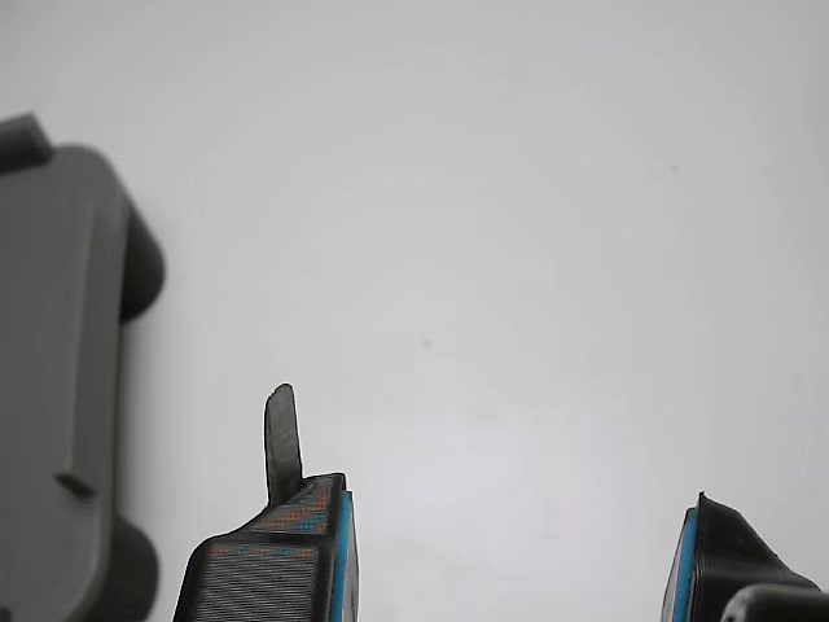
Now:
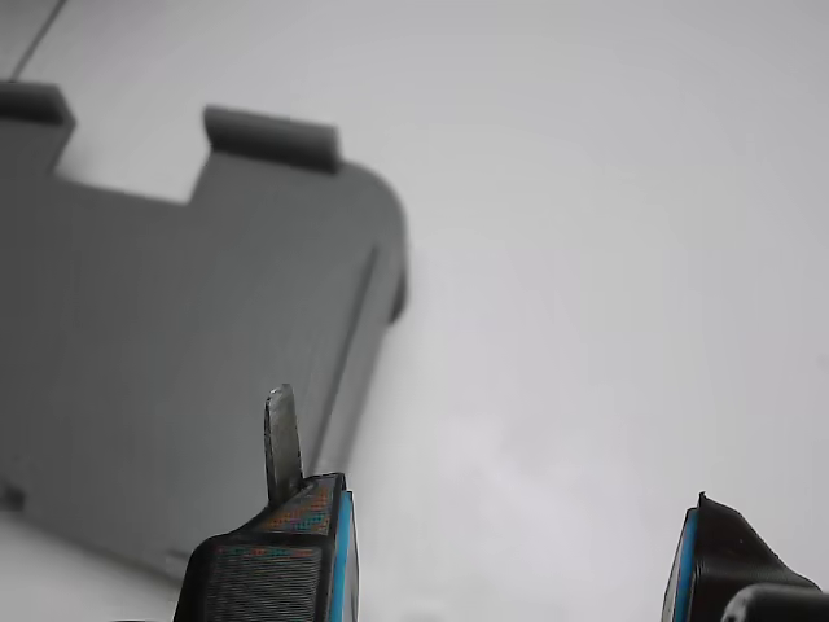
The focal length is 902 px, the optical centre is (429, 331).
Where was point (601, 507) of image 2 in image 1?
[428, 408]
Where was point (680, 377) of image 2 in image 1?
[474, 240]
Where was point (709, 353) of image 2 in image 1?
[499, 204]
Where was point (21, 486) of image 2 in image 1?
out of view
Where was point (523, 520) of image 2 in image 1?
[345, 453]
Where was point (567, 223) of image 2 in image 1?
[303, 137]
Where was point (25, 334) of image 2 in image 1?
out of view
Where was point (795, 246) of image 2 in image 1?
[566, 65]
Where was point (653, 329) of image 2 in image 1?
[426, 203]
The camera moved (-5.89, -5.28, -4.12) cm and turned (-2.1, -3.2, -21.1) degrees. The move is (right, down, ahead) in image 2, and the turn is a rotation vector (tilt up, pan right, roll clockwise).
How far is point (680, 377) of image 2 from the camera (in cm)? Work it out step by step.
Same point in image 1: (474, 240)
Lens distortion: too large to triangulate
Depth: about 36.5 cm
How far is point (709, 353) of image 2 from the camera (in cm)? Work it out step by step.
Same point in image 1: (499, 204)
Lens distortion: too large to triangulate
Depth: about 37.0 cm
